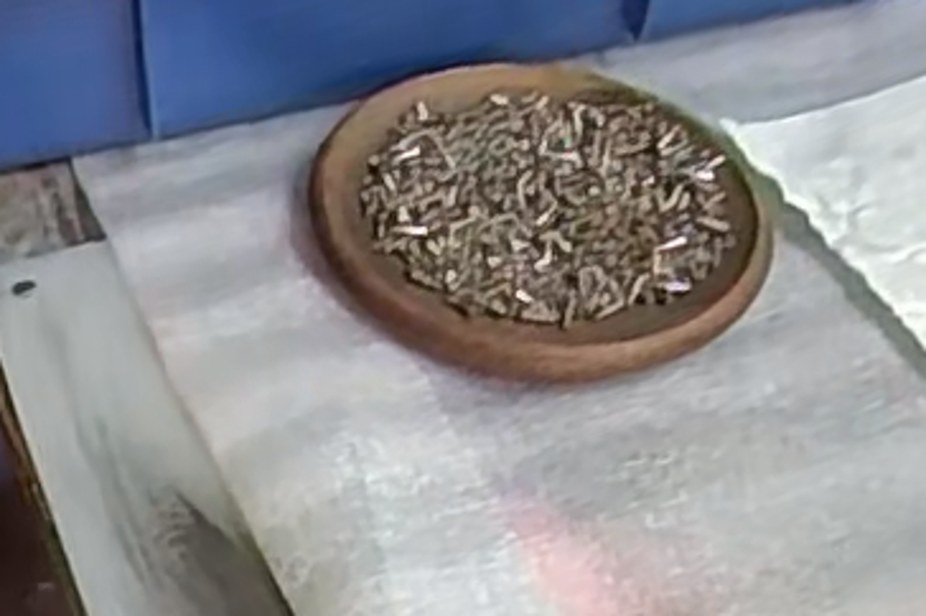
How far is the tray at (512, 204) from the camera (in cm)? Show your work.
Edges: (313, 221), (772, 224)
Actual size ~ 12.0 cm
Apparent size = sqrt((772 - 313)**2 + (224 - 221)**2) = 459 px
Focal length ~ 1440 px
Depth = focal length * actual size / apparent size = 1440 * 12.0 / 459 = 37.6 cm
